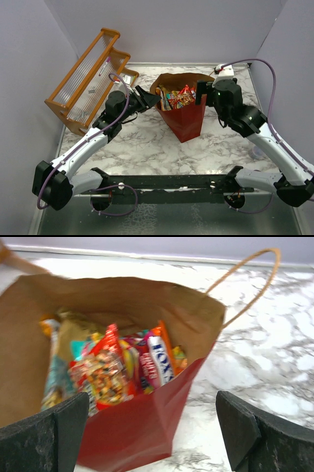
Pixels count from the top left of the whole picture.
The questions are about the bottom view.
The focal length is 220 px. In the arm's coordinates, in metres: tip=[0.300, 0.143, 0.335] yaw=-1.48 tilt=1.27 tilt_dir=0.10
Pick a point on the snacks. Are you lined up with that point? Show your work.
Snacks: at (122, 368)
Going straight down, the gripper lands at: (159, 423)
Error right in the image ≈ -0.043 m
Error up in the image ≈ 0.062 m
Image right, in the arm's axes = (cos(yaw), sin(yaw)) = (cos(-1.48), sin(-1.48)) = (0.091, -0.996)
Image up, in the arm's axes = (-sin(yaw), cos(yaw)) = (0.996, 0.091)
Move = error right * image right + error up * image up = -0.043 * (0.091, -0.996) + 0.062 * (0.996, 0.091) = (0.058, 0.048) m
Goal = tip + move = (0.300, 0.143) + (0.058, 0.048) = (0.358, 0.191) m
Length of the move = sqrt(0.058^2 + 0.048^2) = 0.075 m
Lined up (within 0.02 m)? 0.075 >= 0.02, so no
